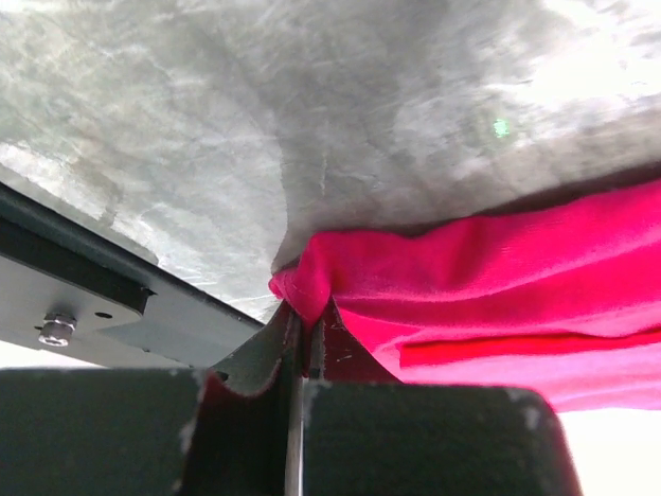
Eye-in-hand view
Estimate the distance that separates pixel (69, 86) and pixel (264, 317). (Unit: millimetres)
117 mm
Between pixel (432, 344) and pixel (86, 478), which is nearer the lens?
pixel (86, 478)
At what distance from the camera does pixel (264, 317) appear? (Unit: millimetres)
175 mm
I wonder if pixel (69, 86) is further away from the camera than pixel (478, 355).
no
